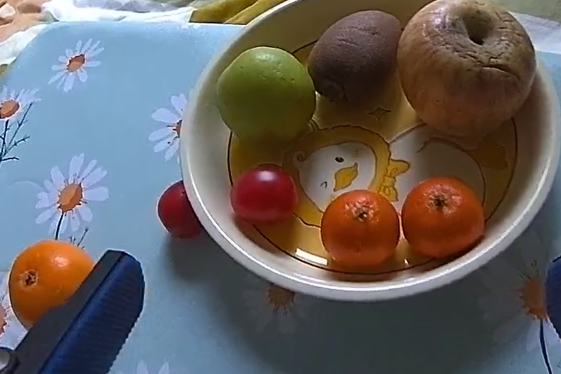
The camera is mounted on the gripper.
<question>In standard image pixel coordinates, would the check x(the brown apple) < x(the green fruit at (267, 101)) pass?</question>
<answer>No</answer>
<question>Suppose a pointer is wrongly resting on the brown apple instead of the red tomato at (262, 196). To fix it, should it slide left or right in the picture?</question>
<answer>Left</answer>
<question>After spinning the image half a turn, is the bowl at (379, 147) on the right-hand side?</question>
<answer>No</answer>
